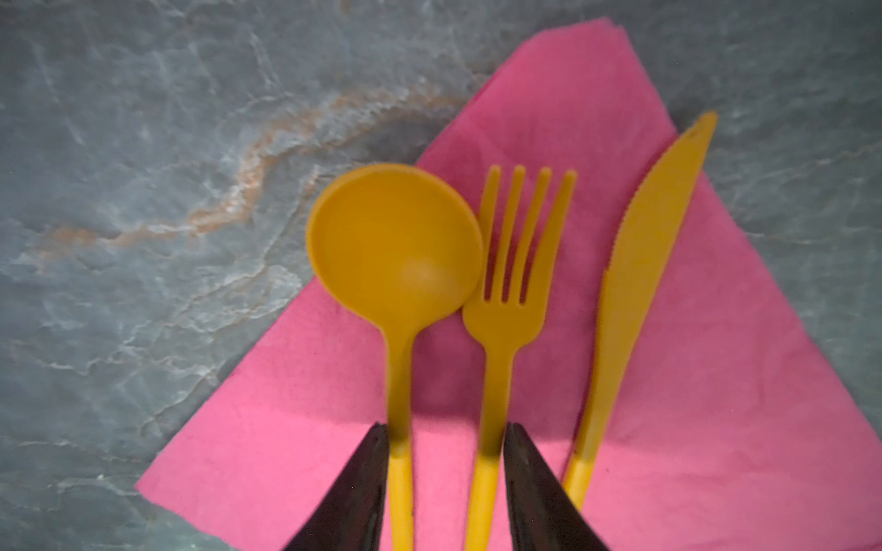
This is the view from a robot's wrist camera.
How far is the pink napkin at pixel (739, 460) laterally from where the fingertips are in cm? Answer in JSON. Count right as positive.
Answer: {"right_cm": 9.3}
left or right of the jaws: the knife at pixel (657, 209)
Answer in JSON.
Answer: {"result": "right"}
From this vantage point, how far off is the pink napkin at pixel (739, 460) in cm? Answer in JSON.
Answer: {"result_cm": 9.7}
Operator here: in the gripper camera, should I jog up or down to aim at the knife at pixel (657, 209)? Answer in JSON.
Answer: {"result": "up"}
The knife at pixel (657, 209): how far in front of the fingers, along the direction the hand points in cm? Answer in JSON.
Answer: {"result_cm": 0.9}
